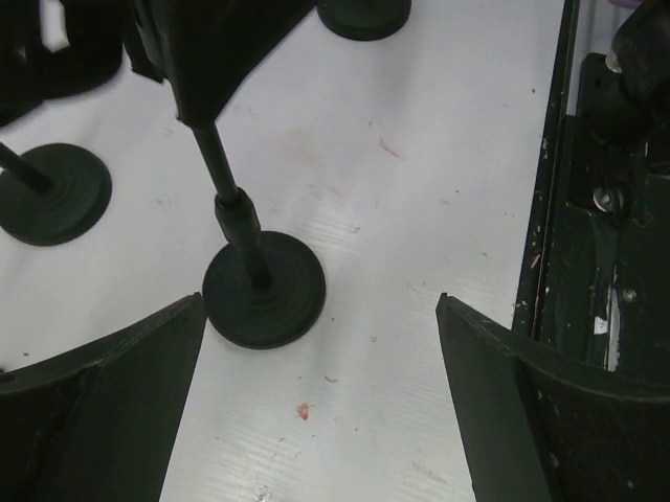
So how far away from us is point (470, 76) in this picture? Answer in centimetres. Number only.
46.6
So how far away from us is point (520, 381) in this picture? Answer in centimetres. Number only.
8.2
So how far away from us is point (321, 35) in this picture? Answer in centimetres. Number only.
48.4
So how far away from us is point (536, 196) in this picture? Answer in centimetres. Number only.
41.8
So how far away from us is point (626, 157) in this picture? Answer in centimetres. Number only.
42.5
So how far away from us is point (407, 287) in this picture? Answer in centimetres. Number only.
38.3
